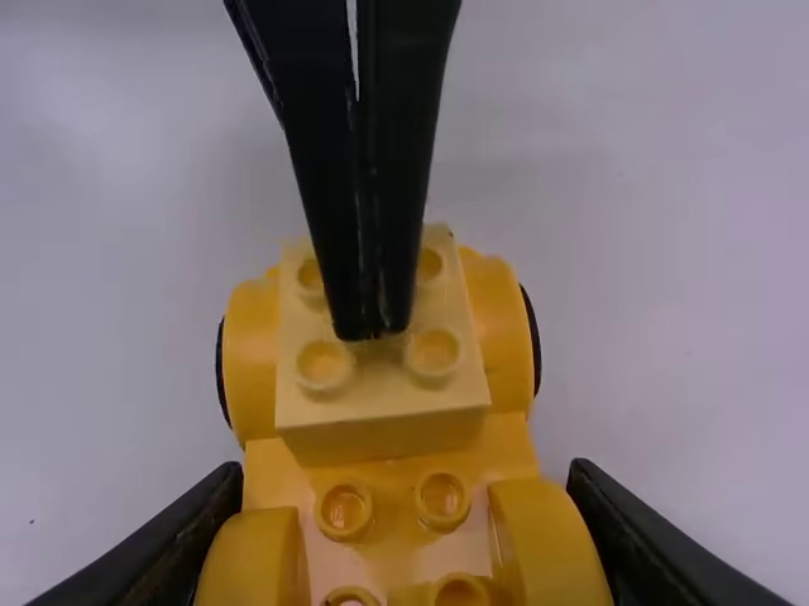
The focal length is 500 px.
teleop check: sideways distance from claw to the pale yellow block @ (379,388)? 5 mm left
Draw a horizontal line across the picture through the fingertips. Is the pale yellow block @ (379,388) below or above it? Above
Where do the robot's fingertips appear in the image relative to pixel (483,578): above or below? Above
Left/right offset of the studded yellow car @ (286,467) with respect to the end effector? 22 mm left
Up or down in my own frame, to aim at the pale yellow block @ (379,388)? Up
